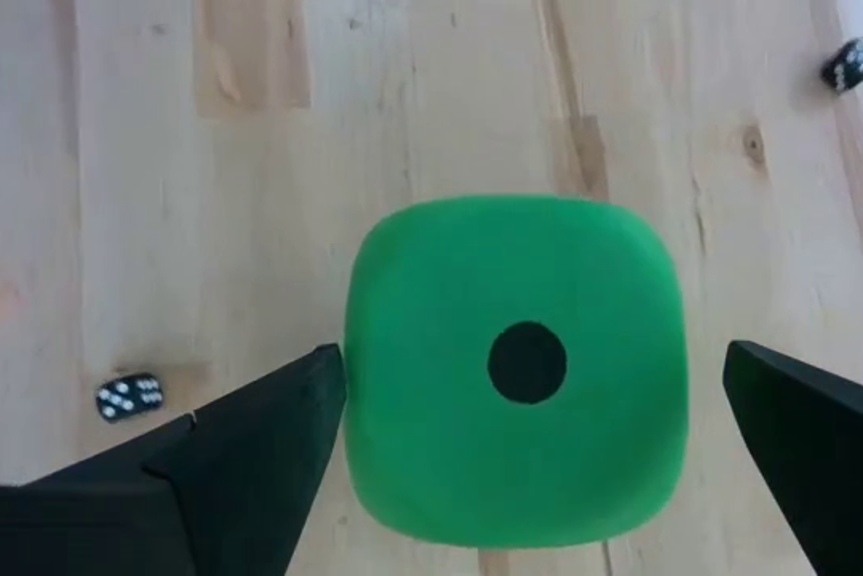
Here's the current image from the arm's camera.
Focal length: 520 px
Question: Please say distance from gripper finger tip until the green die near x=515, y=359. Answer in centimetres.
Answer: 0.8 cm

